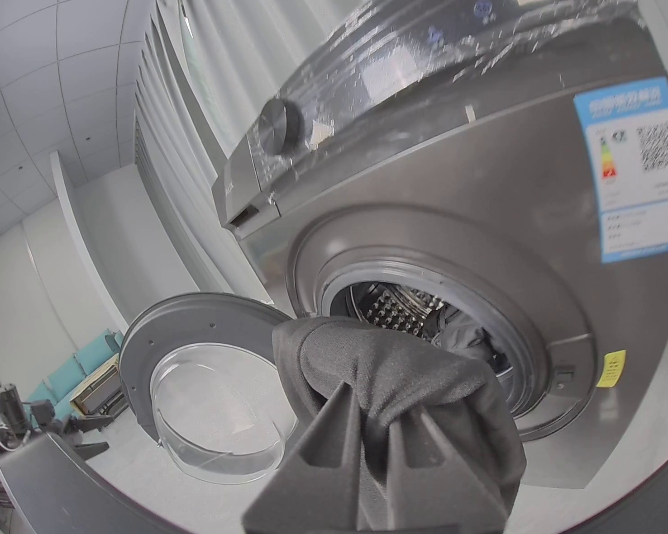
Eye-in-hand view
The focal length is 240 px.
Which of pixel [196, 64] or pixel [278, 295] is the shorter distance from the camera? pixel [278, 295]
So how far away from us is pixel [269, 362] in this picture? Roughly is fine. approximately 42 cm
Give me the depth of pixel [301, 96]. Roughly is fine. approximately 19 cm
